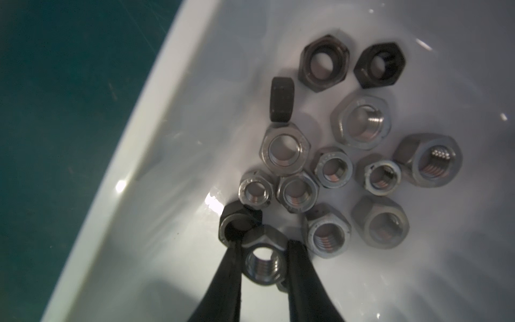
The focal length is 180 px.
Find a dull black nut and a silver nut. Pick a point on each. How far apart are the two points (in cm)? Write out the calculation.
Dull black nut: at (283, 86), depth ~ 8.2 cm
Silver nut: at (428, 156), depth ~ 9.7 cm
Offset in the image plane ~ 8.6 cm
Depth offset = 9.7 - 8.2 = 1.5 cm
Straight-line distance = sqrt(offset in the image plane**2 + depth offset**2) = sqrt(8.6**2 + 1.5**2) = 8.7 cm
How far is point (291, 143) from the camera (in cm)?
9.6
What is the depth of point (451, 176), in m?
0.093
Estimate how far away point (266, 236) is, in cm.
8.9
